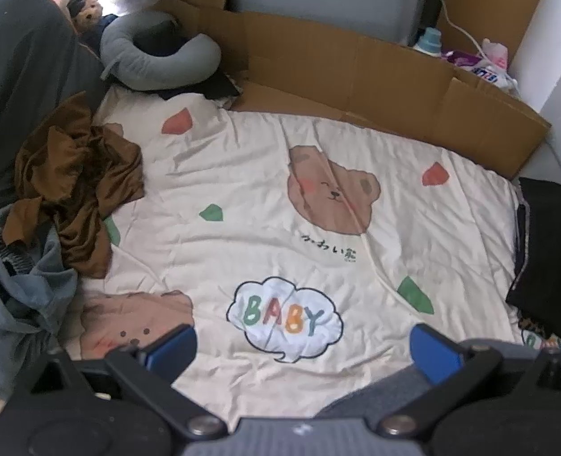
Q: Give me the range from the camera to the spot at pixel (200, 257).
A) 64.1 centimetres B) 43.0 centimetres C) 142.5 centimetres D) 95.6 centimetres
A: B) 43.0 centimetres
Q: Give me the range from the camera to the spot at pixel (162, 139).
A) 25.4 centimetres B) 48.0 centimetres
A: B) 48.0 centimetres
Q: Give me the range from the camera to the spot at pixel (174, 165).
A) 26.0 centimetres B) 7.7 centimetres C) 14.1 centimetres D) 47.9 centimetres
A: D) 47.9 centimetres
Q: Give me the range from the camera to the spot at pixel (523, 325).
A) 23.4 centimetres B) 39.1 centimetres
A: B) 39.1 centimetres
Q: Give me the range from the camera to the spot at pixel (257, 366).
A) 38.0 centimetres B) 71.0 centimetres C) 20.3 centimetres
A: A) 38.0 centimetres
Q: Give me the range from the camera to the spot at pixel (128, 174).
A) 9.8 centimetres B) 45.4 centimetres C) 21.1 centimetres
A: B) 45.4 centimetres
